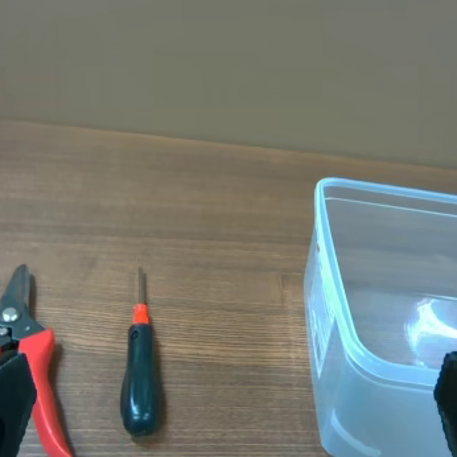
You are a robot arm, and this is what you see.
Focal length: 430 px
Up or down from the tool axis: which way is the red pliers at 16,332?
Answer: Down.
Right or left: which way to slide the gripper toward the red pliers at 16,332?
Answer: Left.
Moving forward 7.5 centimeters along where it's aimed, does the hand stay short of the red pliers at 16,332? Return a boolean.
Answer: True
